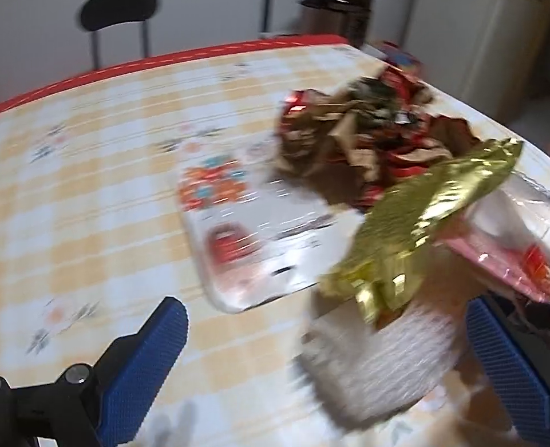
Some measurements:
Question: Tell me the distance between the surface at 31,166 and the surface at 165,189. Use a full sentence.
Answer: The distance of the surface at 31,166 from the surface at 165,189 is about 18.0 cm.

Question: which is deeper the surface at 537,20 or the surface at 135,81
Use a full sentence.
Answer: For the surface at 537,20 versus the surface at 135,81, the deeper object is the surface at 537,20.

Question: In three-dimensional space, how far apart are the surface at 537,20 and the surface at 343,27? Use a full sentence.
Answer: The Euclidean distance from the surface at 537,20 to the surface at 343,27 measures 115.1 cm.

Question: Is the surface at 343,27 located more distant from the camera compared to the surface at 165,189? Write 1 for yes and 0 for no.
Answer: 1

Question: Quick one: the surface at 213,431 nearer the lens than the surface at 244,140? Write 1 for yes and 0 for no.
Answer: 1

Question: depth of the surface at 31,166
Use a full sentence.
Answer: The surface at 31,166 appears at a camera distance of 32.4 cm.

